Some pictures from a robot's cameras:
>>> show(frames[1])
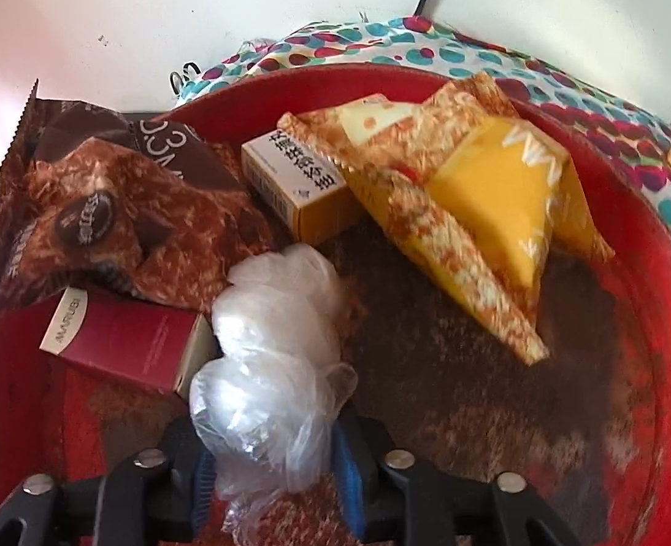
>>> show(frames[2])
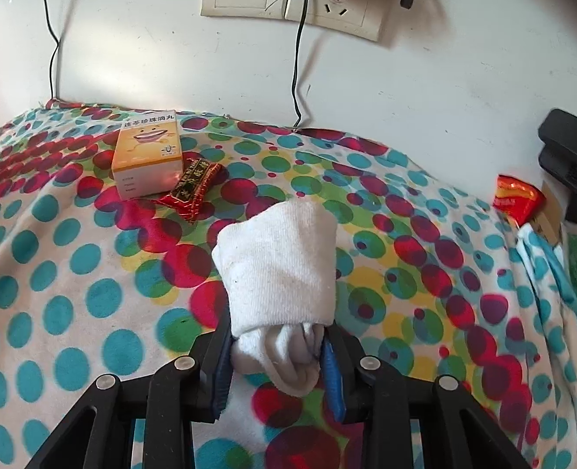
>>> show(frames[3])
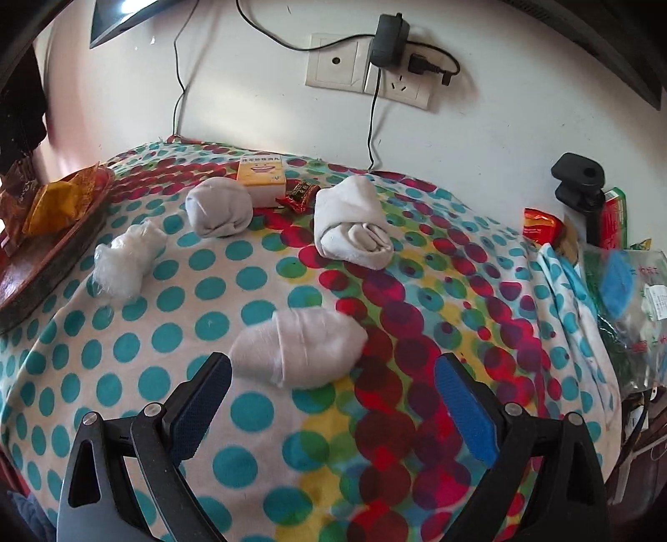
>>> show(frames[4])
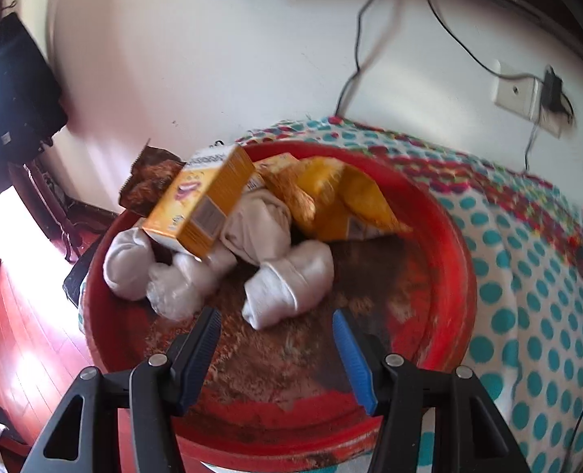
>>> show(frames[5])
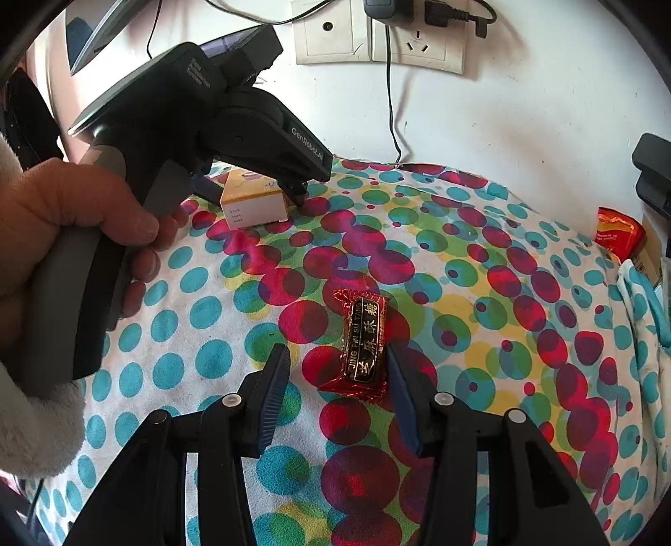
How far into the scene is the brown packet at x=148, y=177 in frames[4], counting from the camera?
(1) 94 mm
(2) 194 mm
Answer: (2) 194 mm
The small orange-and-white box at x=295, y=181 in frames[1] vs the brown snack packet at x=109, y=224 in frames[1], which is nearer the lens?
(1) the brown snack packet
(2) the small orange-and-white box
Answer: (1) the brown snack packet
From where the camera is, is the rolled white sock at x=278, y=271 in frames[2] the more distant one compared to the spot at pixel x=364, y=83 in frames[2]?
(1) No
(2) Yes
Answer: (1) No
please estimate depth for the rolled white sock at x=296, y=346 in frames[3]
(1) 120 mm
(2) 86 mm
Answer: (1) 120 mm
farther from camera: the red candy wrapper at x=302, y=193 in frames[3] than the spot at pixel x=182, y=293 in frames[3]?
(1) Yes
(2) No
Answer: (1) Yes
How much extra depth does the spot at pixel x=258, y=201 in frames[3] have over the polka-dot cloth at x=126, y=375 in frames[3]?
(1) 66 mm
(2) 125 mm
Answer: (2) 125 mm
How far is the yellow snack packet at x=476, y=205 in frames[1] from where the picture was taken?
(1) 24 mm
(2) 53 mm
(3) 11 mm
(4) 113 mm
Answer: (4) 113 mm
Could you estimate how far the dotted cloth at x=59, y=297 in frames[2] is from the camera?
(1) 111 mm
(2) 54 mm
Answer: (1) 111 mm
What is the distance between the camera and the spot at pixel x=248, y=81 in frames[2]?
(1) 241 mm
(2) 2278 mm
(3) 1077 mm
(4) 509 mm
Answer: (1) 241 mm
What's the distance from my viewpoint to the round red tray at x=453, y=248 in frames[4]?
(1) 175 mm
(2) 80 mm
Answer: (1) 175 mm
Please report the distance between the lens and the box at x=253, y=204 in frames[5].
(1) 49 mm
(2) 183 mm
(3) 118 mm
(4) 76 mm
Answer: (2) 183 mm
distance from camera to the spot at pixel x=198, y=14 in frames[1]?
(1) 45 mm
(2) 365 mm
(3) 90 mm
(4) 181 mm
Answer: (2) 365 mm
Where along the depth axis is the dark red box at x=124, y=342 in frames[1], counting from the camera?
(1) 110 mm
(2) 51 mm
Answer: (1) 110 mm
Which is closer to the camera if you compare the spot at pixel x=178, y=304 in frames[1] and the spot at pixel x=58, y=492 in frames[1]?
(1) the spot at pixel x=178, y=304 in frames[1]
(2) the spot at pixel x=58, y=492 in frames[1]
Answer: (2) the spot at pixel x=58, y=492 in frames[1]
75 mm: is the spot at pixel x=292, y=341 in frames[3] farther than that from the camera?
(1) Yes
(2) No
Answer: (1) Yes
